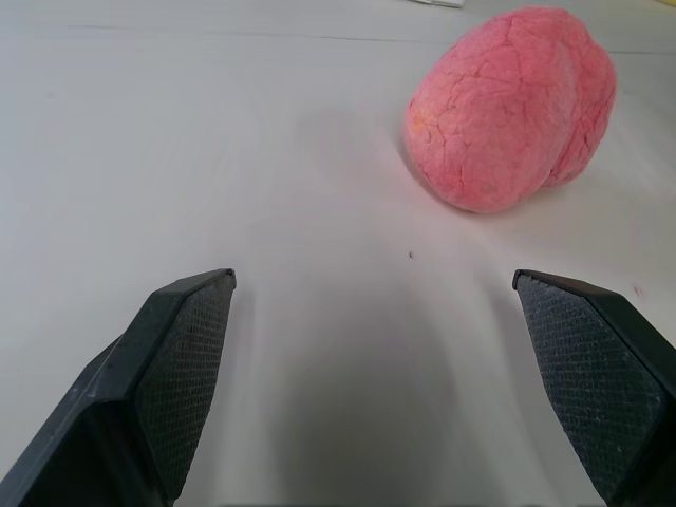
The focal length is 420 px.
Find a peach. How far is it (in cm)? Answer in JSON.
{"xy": [512, 108], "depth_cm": 12.6}
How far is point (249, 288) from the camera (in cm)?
12.3
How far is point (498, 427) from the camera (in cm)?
10.1
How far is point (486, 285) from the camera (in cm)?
13.1
